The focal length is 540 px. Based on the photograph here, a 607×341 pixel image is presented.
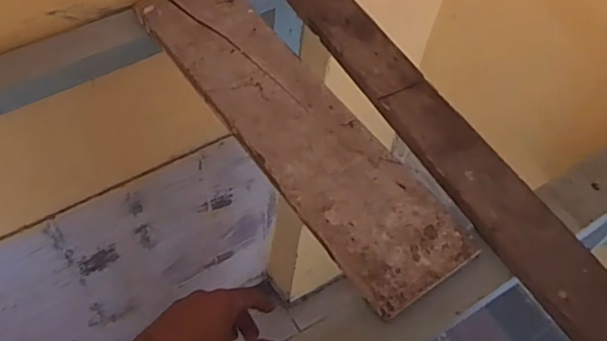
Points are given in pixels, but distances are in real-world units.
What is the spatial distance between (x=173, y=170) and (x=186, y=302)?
54.0 cm

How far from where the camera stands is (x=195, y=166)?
1.02 metres

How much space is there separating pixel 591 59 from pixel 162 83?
74.2cm

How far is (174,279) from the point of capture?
126.8 centimetres

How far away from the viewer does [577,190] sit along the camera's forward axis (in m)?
0.59

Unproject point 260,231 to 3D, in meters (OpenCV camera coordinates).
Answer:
(-0.108, 0.154, 1.365)

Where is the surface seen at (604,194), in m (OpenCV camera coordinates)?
(0.322, 0.025, 0.590)

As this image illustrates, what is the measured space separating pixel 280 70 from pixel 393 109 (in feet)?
0.45

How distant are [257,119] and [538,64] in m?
0.46

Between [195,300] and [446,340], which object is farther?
[446,340]

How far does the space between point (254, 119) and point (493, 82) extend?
0.46m

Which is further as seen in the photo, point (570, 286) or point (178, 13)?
point (178, 13)

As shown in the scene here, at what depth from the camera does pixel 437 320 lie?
1.634 ft

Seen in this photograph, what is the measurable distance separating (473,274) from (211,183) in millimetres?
673

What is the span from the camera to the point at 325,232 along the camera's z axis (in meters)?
0.51

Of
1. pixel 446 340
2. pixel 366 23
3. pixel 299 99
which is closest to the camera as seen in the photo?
pixel 299 99

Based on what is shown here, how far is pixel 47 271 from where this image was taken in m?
1.03

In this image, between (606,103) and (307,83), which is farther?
(606,103)

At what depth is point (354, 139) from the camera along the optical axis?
1.888 feet

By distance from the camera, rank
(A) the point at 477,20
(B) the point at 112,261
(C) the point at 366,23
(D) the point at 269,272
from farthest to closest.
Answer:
1. (D) the point at 269,272
2. (B) the point at 112,261
3. (A) the point at 477,20
4. (C) the point at 366,23

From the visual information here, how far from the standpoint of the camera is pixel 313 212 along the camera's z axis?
521 millimetres

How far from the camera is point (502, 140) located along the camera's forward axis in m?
0.91

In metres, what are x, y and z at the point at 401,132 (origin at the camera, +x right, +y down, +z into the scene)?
(0.108, -0.042, 0.603)
